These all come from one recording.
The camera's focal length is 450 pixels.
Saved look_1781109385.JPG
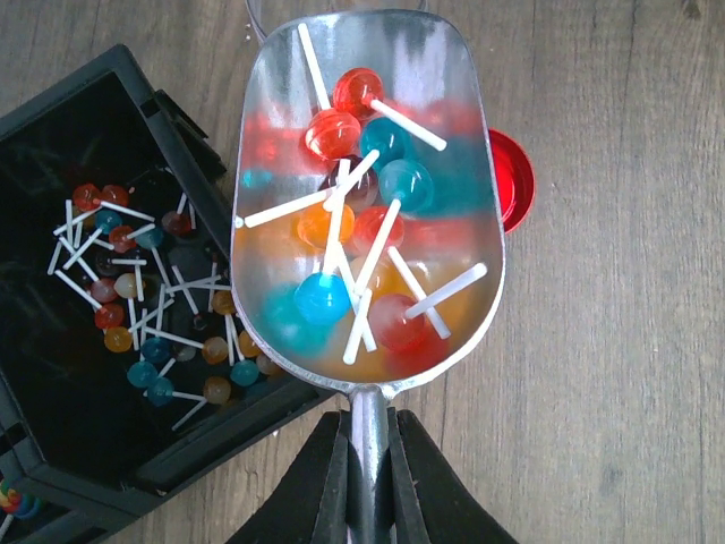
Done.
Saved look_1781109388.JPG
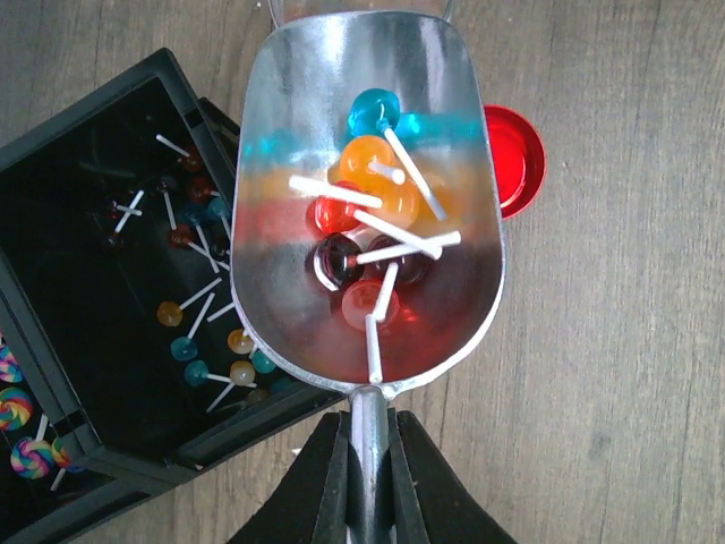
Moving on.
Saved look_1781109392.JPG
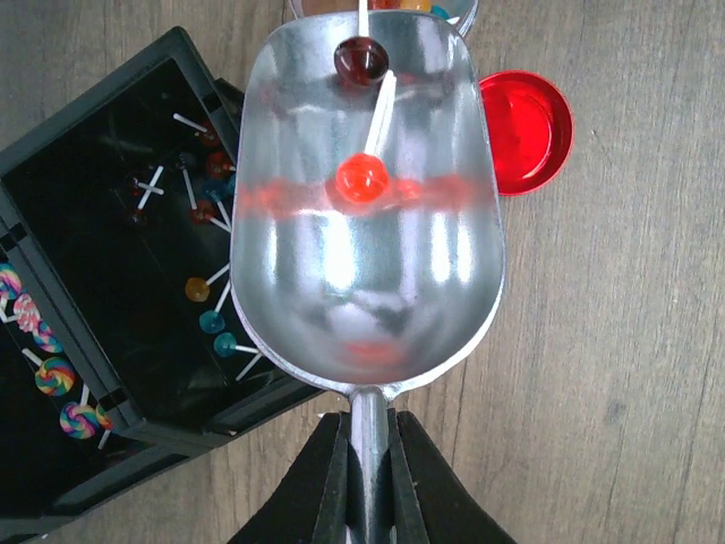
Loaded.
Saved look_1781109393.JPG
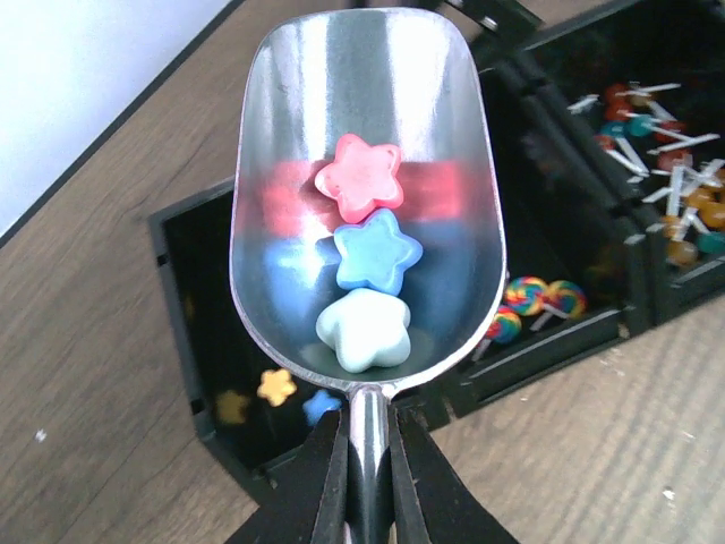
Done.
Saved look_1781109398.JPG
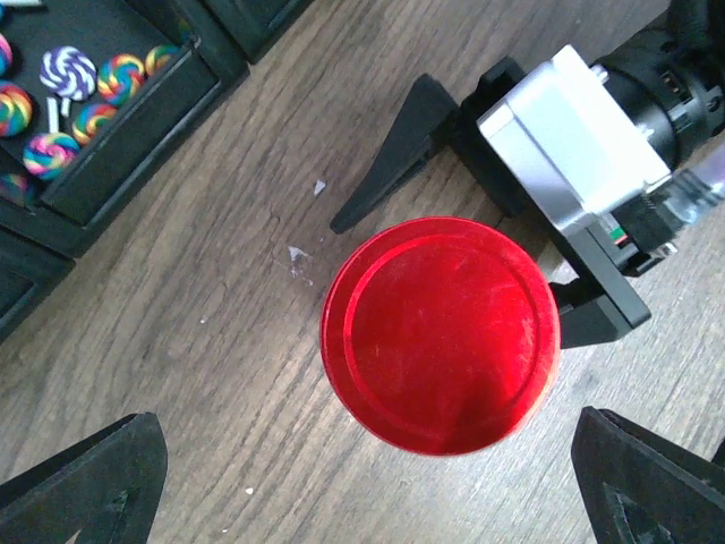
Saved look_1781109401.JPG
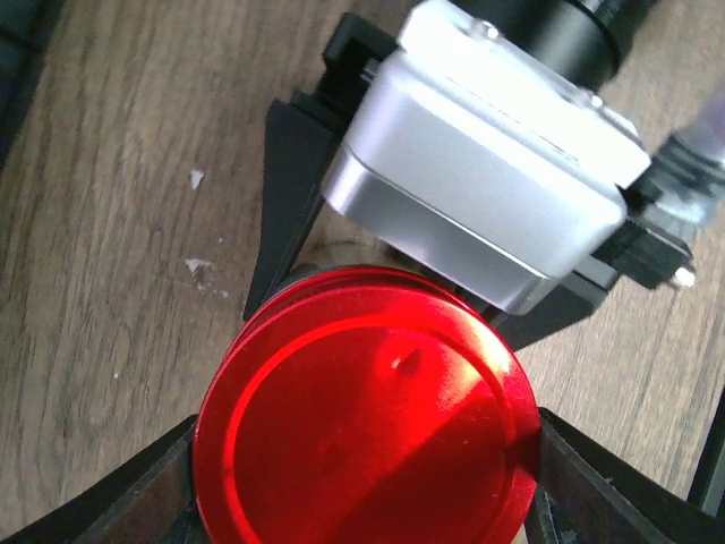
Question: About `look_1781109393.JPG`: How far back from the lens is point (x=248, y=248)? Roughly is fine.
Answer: 4 inches.

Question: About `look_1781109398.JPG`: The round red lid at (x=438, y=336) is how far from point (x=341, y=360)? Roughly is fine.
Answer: 1 inch.

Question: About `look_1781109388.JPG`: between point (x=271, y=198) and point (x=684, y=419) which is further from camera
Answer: Point (x=684, y=419).

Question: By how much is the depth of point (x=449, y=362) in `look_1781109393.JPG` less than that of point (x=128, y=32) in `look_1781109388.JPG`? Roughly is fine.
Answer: 7 inches.

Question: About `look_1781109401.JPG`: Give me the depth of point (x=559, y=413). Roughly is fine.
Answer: 8 inches.

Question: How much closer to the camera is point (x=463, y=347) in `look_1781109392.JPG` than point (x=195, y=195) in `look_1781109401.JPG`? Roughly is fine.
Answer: 4 inches.

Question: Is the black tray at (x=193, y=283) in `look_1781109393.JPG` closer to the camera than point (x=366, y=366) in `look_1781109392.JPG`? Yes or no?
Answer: No.

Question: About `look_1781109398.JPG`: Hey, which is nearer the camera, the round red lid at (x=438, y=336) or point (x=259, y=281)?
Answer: The round red lid at (x=438, y=336).

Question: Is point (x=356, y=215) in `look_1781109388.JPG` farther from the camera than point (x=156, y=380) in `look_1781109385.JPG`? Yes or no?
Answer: No.

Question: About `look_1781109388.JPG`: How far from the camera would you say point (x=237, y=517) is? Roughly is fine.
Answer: 11 inches.

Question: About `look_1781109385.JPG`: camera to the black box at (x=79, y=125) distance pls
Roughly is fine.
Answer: 8 inches.

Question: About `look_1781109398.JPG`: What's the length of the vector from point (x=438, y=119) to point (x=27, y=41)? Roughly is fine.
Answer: 9 inches.

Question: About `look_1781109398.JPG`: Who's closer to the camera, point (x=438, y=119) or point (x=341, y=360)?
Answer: Point (x=341, y=360).

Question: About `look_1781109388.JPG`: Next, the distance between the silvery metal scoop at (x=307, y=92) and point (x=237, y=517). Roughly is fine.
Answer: 10 inches.

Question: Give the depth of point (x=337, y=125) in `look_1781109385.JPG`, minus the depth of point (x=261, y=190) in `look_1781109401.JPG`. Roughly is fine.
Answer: -3 inches.

